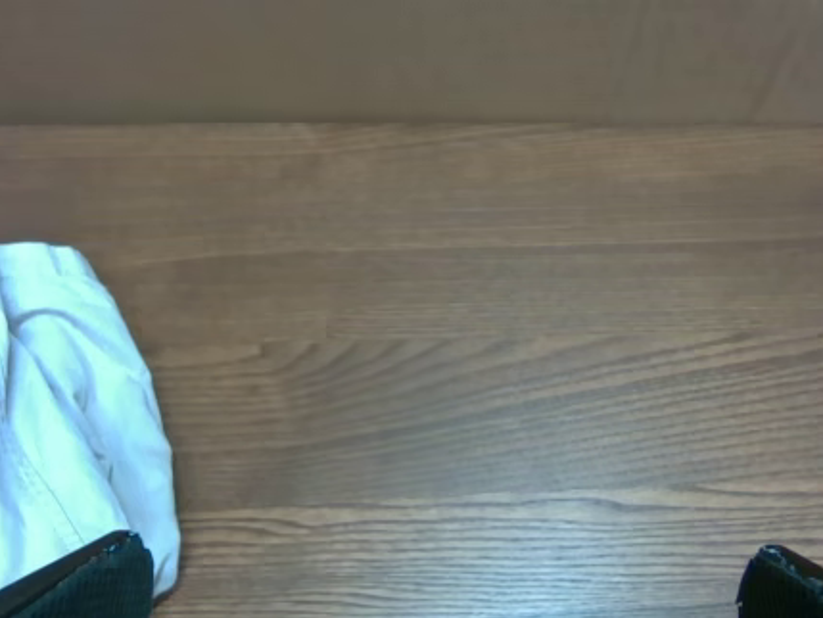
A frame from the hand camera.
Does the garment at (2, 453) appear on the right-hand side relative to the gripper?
no
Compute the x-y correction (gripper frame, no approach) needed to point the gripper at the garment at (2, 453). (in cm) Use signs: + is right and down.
-22.5, 11.2
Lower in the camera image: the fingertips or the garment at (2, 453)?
the fingertips
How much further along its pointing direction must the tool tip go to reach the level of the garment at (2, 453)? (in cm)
18.3
